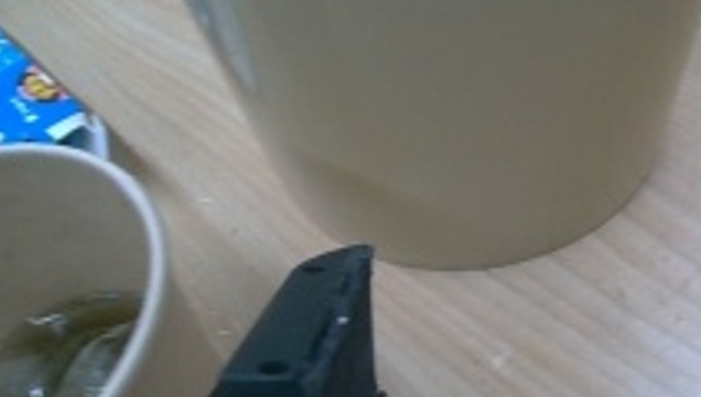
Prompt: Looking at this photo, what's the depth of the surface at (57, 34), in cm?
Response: The camera is 31.9 centimeters from the surface at (57, 34).

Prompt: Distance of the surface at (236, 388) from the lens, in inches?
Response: I'd estimate 3.0 inches.

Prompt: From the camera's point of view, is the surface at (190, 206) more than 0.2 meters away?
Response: yes

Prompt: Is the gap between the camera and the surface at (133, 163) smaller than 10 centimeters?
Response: no

